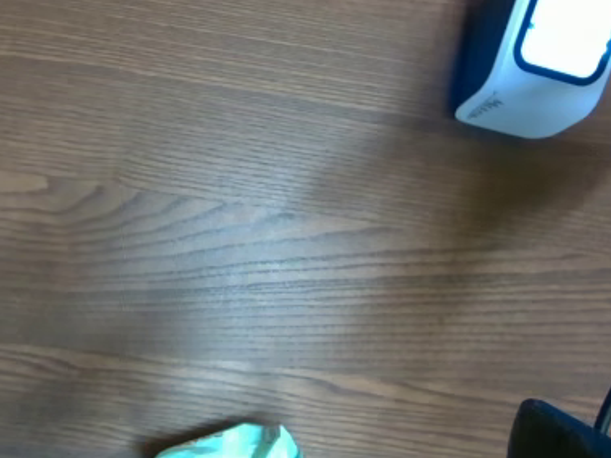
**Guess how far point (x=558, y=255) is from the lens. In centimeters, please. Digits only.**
47.7

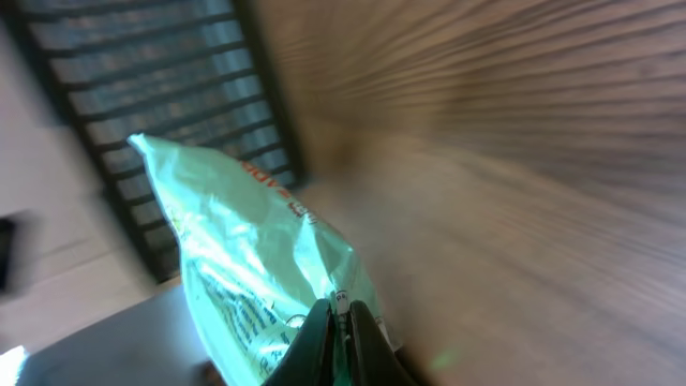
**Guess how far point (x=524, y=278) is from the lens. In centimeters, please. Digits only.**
23.0

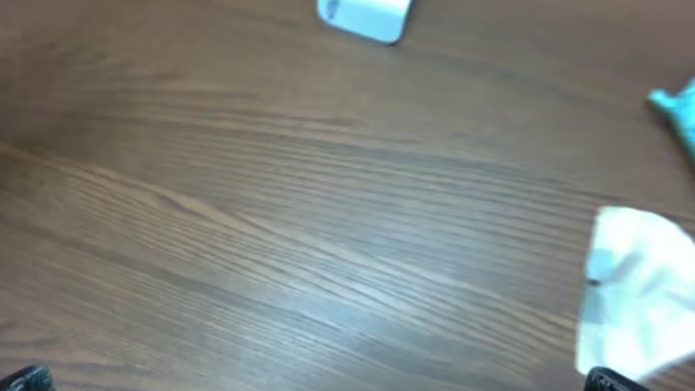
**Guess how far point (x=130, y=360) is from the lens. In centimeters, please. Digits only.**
47.9

